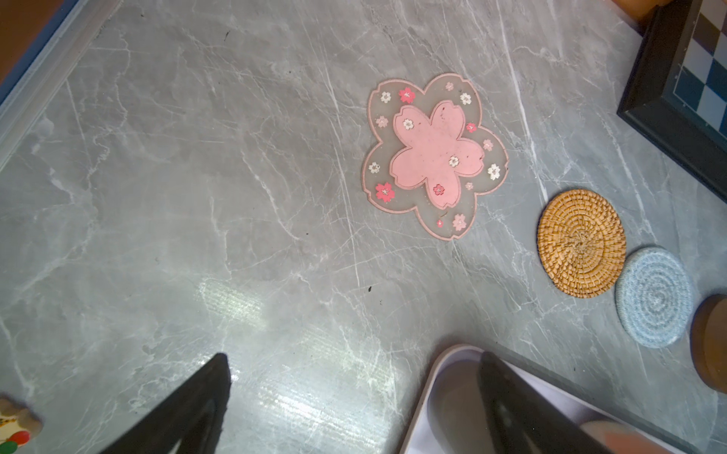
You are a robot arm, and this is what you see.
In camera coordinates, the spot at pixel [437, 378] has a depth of 232 mm.
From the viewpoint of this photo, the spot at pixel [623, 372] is 280 mm away.
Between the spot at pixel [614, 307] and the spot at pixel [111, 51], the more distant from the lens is the spot at pixel [614, 307].
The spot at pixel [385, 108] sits 241 mm from the camera.
